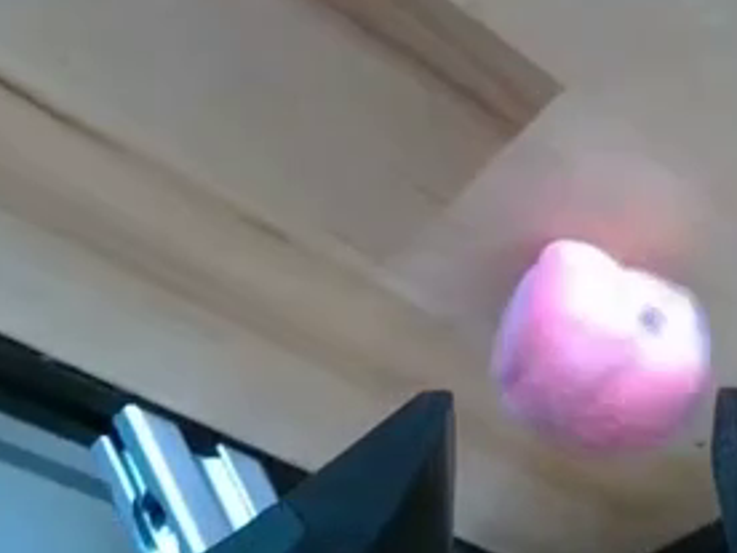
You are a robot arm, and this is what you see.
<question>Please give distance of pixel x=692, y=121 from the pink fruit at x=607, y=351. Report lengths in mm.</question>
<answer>approx 33 mm</answer>
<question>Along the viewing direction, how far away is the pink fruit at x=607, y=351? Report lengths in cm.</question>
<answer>Its depth is about 11.7 cm.</answer>
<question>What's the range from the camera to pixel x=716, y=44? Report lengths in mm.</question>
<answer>Looks like 100 mm.</answer>
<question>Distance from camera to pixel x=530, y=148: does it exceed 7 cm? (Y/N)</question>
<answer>Y</answer>
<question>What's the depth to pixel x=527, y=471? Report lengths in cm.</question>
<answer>Depth: 16.4 cm.</answer>
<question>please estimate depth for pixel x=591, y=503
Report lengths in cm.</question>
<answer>Somewhere near 16.9 cm.</answer>
